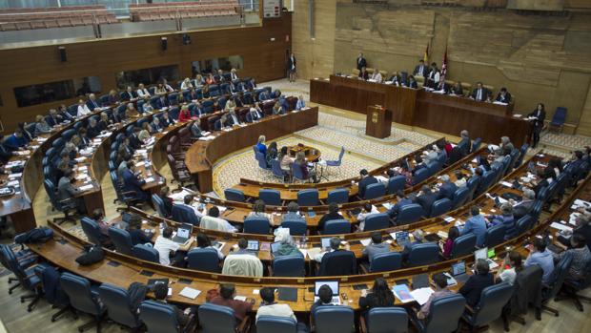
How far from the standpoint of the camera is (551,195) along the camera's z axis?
992 centimetres

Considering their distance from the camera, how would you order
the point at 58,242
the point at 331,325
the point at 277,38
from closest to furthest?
the point at 331,325, the point at 58,242, the point at 277,38

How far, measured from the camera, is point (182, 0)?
23.7 meters

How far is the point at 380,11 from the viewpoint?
2028cm

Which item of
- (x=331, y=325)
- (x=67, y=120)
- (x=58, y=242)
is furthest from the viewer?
(x=67, y=120)

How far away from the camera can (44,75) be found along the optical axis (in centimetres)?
1619

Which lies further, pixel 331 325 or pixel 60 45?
pixel 60 45

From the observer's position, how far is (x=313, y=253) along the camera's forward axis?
723cm

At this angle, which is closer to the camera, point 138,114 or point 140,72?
point 138,114

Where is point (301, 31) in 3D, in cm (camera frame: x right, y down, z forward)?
(37, -804, 2480)

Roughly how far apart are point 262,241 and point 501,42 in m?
14.2

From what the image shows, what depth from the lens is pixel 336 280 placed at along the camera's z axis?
6.33m

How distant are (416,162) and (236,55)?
568 inches

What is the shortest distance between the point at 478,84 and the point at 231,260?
1353 cm

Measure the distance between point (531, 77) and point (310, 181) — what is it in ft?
33.6

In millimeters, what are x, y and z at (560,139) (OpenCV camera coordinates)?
(9840, -993, 15414)

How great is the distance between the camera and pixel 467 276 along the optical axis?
6523 mm

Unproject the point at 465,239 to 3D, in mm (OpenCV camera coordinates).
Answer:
(2951, 1257, 7188)

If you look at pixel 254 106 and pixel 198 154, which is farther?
pixel 254 106

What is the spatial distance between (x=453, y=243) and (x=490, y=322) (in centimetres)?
134

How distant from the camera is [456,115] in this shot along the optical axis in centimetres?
1591

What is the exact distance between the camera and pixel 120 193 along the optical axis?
10.4 metres

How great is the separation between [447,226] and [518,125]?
8.14 metres
